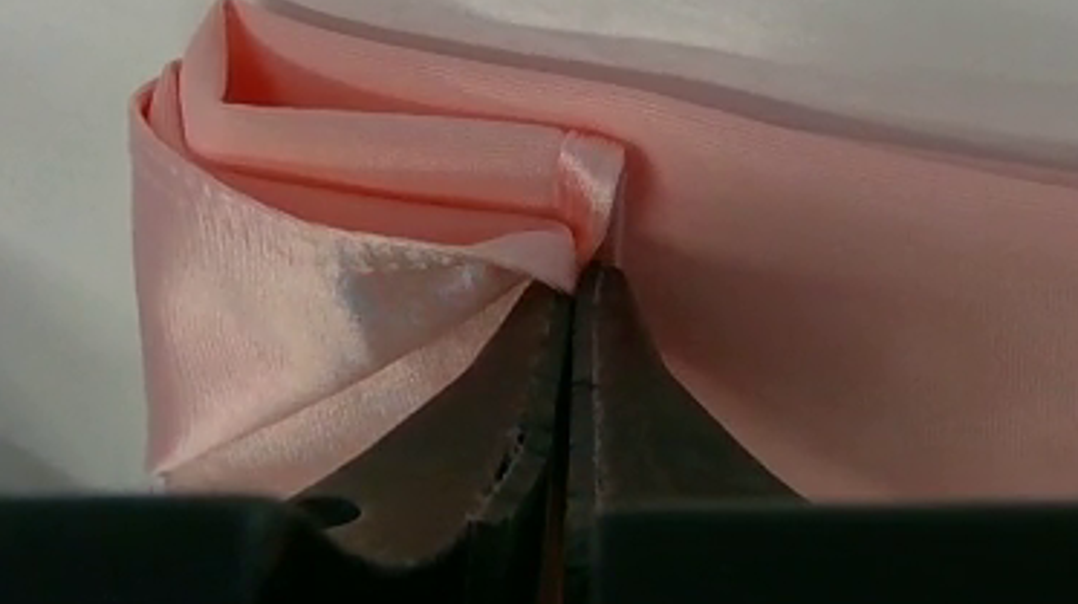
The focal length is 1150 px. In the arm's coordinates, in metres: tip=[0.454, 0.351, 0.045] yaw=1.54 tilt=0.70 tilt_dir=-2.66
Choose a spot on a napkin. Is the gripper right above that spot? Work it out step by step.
Napkin: at (992, 313)
Spot straight below the gripper: (611, 267)
Gap right in the image ≈ 0.051 m
Gap up in the image ≈ 0.006 m, ignoring height (the point only appears below the landing spot because of the viewpoint)
Image right, in the arm's axes = (cos(yaw), sin(yaw)) = (cos(1.54), sin(1.54)) = (0.031, 1.000)
Image up, in the arm's axes = (-sin(yaw), cos(yaw)) = (-1.000, 0.031)
Move = gap right × image right + gap up × image up = 0.051 × (0.031, 1.000) + 0.006 × (-1.000, 0.031) = (-0.004, 0.051) m
New position = tip + move = (0.454, 0.351) + (-0.004, 0.051) = (0.450, 0.402) m
Distance to move = √((-0.004)² + 0.051²) = 0.051 m
Lined up (within 0.02 m)? 0.051 ≥ 0.02, so no
